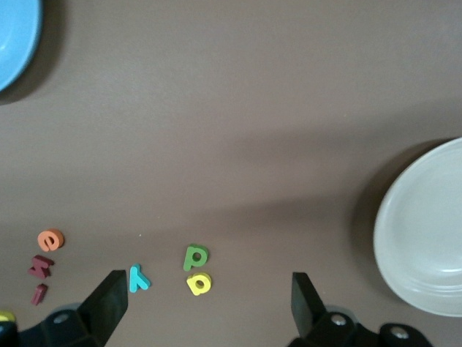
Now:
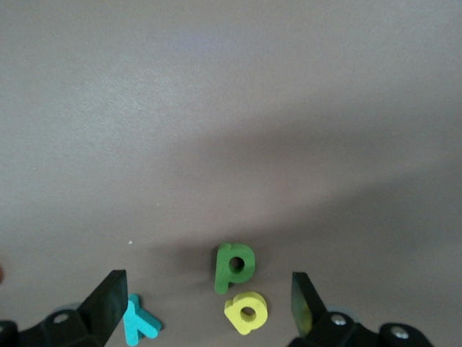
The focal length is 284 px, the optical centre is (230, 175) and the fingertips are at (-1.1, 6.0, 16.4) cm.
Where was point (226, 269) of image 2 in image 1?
[190, 258]
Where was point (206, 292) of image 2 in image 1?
[178, 268]
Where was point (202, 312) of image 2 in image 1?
[174, 279]
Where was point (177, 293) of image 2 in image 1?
[161, 266]
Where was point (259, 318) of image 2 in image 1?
[205, 287]
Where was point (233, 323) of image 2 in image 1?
[190, 288]
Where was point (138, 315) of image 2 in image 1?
[138, 276]
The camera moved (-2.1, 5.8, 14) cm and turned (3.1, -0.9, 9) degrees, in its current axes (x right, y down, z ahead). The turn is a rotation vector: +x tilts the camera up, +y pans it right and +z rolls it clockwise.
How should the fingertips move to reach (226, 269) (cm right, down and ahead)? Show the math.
Same point in image 1: (190, 258)
Lens distortion: small
Without the rotation = (190, 258) rotated by (-3.1, 0.9, -9) degrees = (209, 280)
Shift in x = 209 - 226 = -17 px
Pixels from centre = 209 - 230 = -21 px
Depth = (focal length * move right - pixels from centre * move ahead) / shift = (284 * (-2.1) - (-21) * 14) / (-17) = (-596.4 - (-294)) / (-17) = -302.4 / (-17) = 17.8 cm
Right of the camera = (x - centre x) * depth / focal length = (226 - 230) * 17.8 / 284 = -0.3 cm
Down from the camera = (y - centre y) * depth / focal length = (269 - 175) * 17.8 / 284 = 5.9 cm
From the fingertips = (right, down, depth) - fingertips = (-0.3, 5.9, 17.8) - (-1.1, 6.0, 16.4) = (0.8, -0.1, 1.4) cm
Between the fingers? maybe
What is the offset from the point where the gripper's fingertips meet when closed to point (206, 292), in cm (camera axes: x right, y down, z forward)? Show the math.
Same point in image 1: (178, 268)
Lens distortion: small
Without the rotation = (178, 268) rotated by (-3.1, 0.9, -9) degrees = (198, 292)
Shift in x = 198 - 206 = -8 px, too small to triangulate
Depth by eye ≈ 18.9 cm
Right of the camera = (x - centre x) * depth / focal length = (206 - 230) * 18.9 / 284 = -1.6 cm
Down from the camera = (y - centre y) * depth / focal length = (292 - 175) * 18.9 / 284 = 7.8 cm
From the fingertips = (right, down, depth) - fingertips = (-1.6, 7.8, 18.9) - (-1.1, 6.0, 16.4) = (-0.5, 1.8, 2.5) cm
Between the fingers? no
